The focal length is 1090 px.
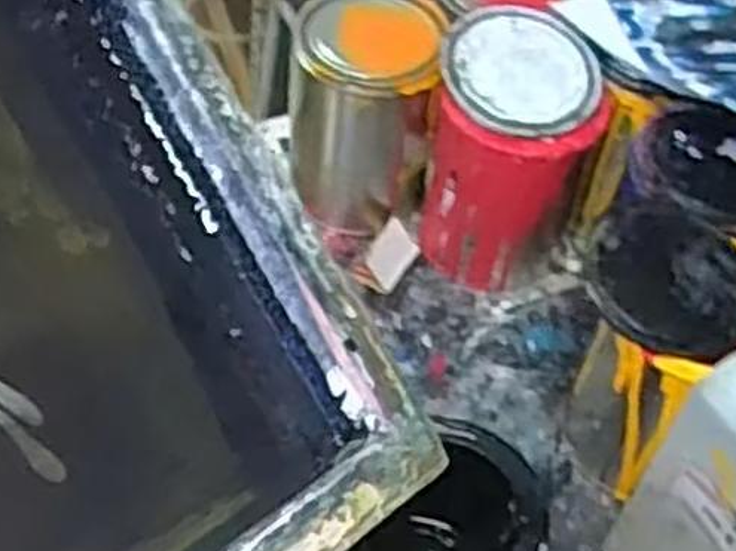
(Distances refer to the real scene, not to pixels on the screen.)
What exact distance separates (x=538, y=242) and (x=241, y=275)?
32.2 centimetres

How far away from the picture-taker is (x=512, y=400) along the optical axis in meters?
0.741

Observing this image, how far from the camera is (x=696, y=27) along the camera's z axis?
73.6cm

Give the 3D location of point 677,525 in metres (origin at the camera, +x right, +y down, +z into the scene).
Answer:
(0.165, 0.134, 0.586)

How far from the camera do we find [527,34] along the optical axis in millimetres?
727

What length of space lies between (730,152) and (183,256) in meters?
0.376

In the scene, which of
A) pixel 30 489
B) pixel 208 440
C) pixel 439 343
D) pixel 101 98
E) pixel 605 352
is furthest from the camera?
pixel 439 343

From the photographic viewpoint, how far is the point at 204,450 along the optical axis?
0.453 meters

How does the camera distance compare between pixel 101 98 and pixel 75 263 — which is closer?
pixel 75 263

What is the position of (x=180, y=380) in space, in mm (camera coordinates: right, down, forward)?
(-80, 45, 456)

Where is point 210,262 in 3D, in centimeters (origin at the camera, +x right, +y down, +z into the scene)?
(-7.2, -0.6, 49.6)

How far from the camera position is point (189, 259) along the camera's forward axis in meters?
0.491

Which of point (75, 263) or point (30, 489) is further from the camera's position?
point (75, 263)

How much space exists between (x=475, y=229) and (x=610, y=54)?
14.3 cm

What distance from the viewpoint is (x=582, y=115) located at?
70.9cm

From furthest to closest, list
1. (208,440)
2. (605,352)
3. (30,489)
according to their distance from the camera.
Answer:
(605,352) → (208,440) → (30,489)

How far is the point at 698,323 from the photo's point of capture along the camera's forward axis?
0.604 m

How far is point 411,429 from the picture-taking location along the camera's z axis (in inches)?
19.13

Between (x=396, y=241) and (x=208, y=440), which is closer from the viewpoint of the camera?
(x=208, y=440)

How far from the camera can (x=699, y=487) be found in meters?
0.557

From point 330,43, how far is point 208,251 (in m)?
0.307

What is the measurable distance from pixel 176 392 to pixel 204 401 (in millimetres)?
13

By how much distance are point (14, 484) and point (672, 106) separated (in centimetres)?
48.7
